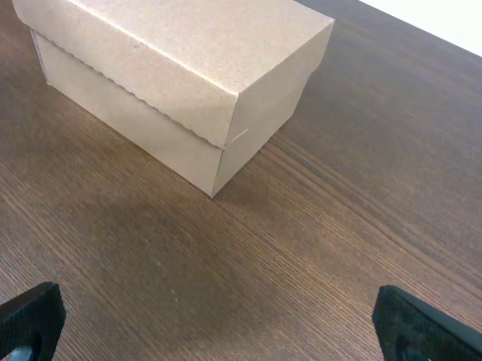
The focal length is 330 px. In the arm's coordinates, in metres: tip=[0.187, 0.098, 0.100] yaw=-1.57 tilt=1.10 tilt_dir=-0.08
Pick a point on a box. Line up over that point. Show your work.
Box: pixel (188, 69)
Spot straight below the gripper: below the picture
Gap right in the picture ≈ -0.017 m
Gap up in the picture ≈ 0.128 m
Picture right, in the arm's axes = (cos(yaw), sin(yaw)) = (cos(-1.57), sin(-1.57)) = (0.001, -1.000)
Picture up, in the arm's axes = (-sin(yaw), cos(yaw)) = (1.000, 0.001)
Move = gap right × picture right + gap up × picture up = -0.017 × (0.001, -1.000) + 0.128 × (1.000, 0.001) = (0.128, 0.017) m
Target = tip + move = (0.187, 0.098) + (0.128, 0.017) = (0.315, 0.115) m
Length of the move = √(0.128² + 0.017²) = 0.129 m
Lined up before moving (within 0.02 m)? 0.129 ≥ 0.02, so no
